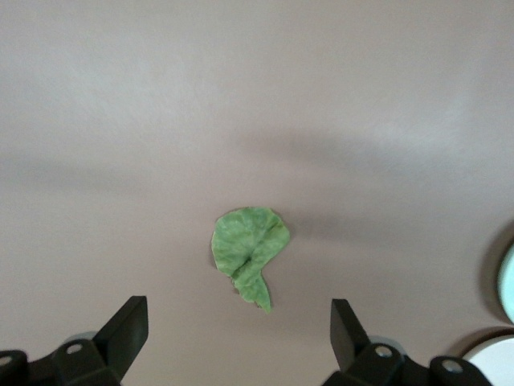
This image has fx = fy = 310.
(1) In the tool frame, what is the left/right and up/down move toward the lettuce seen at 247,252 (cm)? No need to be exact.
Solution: left: 1 cm / down: 3 cm
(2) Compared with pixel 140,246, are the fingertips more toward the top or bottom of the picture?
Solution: bottom
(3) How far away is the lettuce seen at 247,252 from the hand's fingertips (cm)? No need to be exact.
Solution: ~25 cm
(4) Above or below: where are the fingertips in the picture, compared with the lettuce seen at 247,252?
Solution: below
